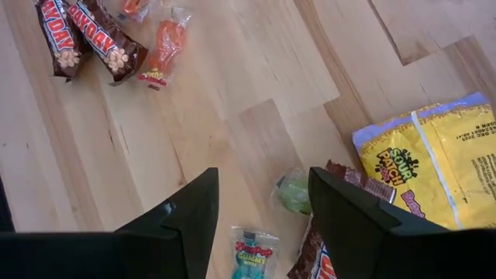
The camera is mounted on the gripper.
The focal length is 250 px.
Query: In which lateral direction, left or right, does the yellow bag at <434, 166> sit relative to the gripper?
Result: right
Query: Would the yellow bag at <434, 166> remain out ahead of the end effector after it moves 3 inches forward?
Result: no
